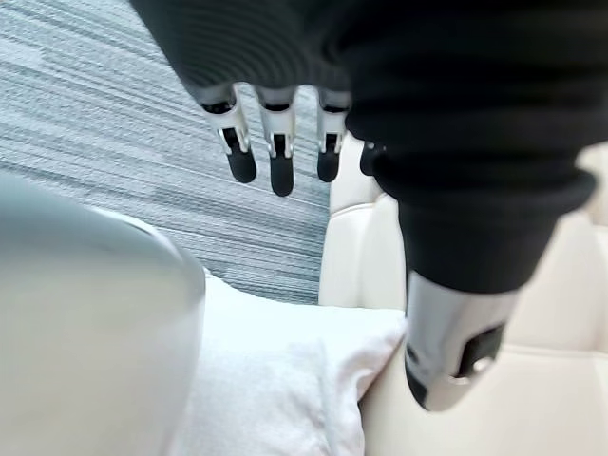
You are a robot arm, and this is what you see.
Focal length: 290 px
Q1. What distance is the spot at pixel (224, 185) from the camera at?
[A] 0.175 meters
[B] 0.601 meters
[C] 0.324 meters
A1. [B]

Q2. which is deeper the spot at pixel (520, 281) or the spot at pixel (54, 436)
[A] the spot at pixel (54, 436)
[B] the spot at pixel (520, 281)
A2. [A]

Q3. Give the depth of the spot at pixel (249, 433) relative to the camera.
[A] 0.677 meters
[B] 0.313 meters
A3. [B]

Q4. If I'm looking through this camera, how far away is the spot at pixel (530, 348)?
[A] 0.633 meters
[B] 0.133 meters
[C] 0.290 meters
[D] 0.061 meters
A4. [C]

Q5. Tell me how far into the scene the spot at pixel (337, 89) sits, measured from the camera.
[A] 0.068 meters
[B] 0.385 meters
[C] 0.121 meters
[D] 0.216 meters
A5. [A]

Q6. how far away is the spot at pixel (441, 310) from the camera in this shot
[A] 0.038 meters
[B] 0.111 meters
[C] 0.065 meters
A6. [C]

Q7. Length of the straight line joining the spot at pixel (441, 310) and the spot at pixel (530, 348)?
[A] 0.776 meters
[B] 0.310 meters
[C] 0.196 meters
[D] 0.491 meters
A7. [B]

